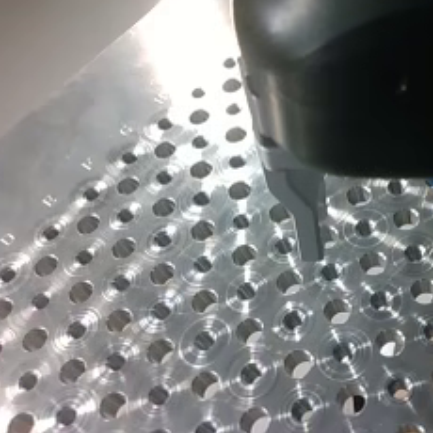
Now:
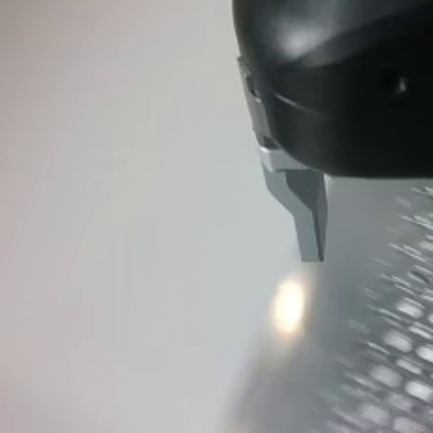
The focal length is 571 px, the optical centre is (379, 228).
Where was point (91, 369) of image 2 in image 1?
out of view
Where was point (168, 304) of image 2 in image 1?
out of view
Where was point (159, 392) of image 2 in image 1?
out of view
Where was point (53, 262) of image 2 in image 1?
out of view
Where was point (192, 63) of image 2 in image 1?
out of view
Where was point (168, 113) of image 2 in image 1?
out of view
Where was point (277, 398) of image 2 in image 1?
out of view
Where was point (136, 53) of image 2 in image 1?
out of view
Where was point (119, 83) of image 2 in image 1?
out of view
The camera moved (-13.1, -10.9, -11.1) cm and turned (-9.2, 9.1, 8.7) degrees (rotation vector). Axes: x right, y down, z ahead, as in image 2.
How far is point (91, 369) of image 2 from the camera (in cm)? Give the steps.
In image 1: out of view, so can't triangulate
Depth by eye ~ 31.9 cm
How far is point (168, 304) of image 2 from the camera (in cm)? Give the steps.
In image 1: out of view, so can't triangulate
Depth by eye ~ 33.0 cm
